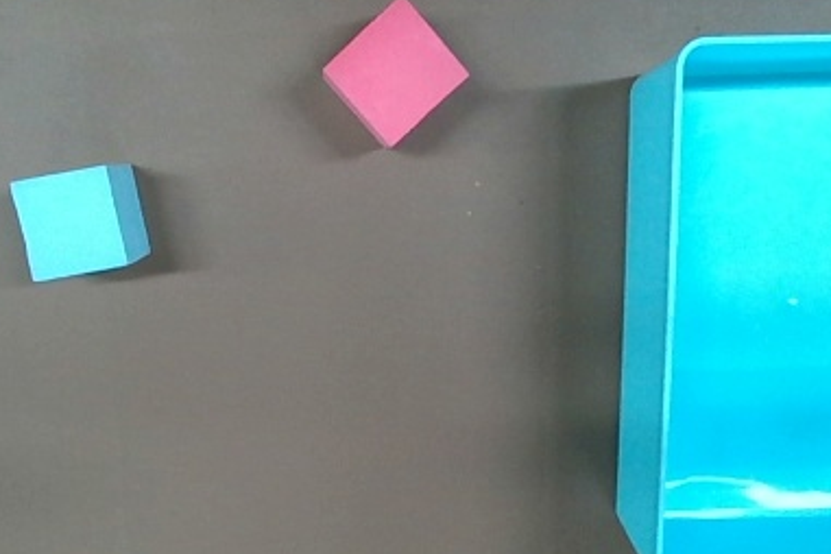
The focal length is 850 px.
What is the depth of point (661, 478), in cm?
48.0
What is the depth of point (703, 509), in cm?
58.3
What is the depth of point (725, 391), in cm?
56.6
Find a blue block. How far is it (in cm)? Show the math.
Pixel: (79, 217)
Opposite edges: (22, 233), (140, 209)
Span in the image = √((140 - 22)² + (233 - 209)²) = 120 px
Physical span ≈ 7.3 cm
Distance = focal length × physical span / span in the image = 850 × 7.3 / 120 = 51.7 cm
